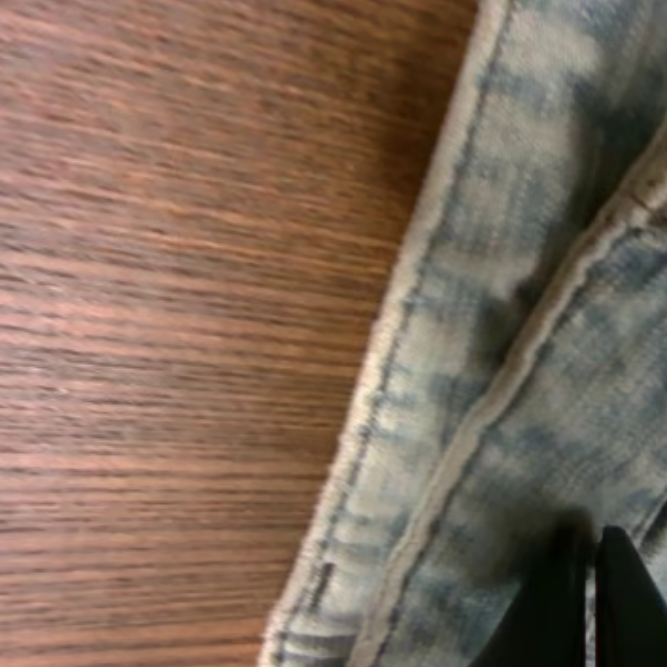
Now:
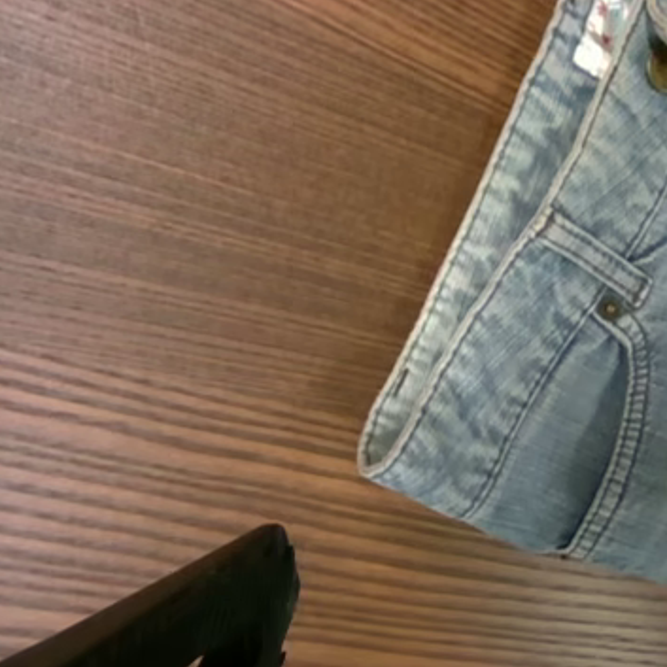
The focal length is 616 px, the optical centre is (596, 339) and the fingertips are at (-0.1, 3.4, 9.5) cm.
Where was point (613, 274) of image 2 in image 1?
out of view
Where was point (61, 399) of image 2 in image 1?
out of view
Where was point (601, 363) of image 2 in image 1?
out of view
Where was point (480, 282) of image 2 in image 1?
[494, 347]
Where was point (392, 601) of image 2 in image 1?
out of view
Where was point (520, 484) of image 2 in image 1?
out of view
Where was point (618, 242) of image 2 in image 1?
out of view
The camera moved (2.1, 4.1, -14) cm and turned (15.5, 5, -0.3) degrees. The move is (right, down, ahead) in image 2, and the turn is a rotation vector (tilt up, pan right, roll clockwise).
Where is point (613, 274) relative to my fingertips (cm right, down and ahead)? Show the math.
Same point in image 1: out of view, so can't triangulate
Estimated depth ≈ 22.6 cm
Right of the camera = (x − centre x) × depth / focal length = (613 − 596) × 22.6 / 616 = 0.6 cm
Down from the camera = (y − centre y) × depth / focal length = (274 − 339) × 22.6 / 616 = -2.4 cm
Offset = (right, down, depth) − fingertips = (0.6, -2.4, 22.6) − (-0.1, 3.4, 9.5) = (0.7, -5.8, 13.1) cm
Between the fingers? no
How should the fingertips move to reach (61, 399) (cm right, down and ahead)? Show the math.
Same point in image 1: out of view, so can't triangulate
Estimated depth ≈ 18.2 cm
Right of the camera ≈ -16.1 cm
Down from the camera ≈ 1.8 cm
Offset = (right, down, depth) − fingertips = (-16.1, 1.8, 18.2) − (-0.1, 3.4, 9.5) = (-16.0, -1.6, 8.7) cm
Between the fingers? no
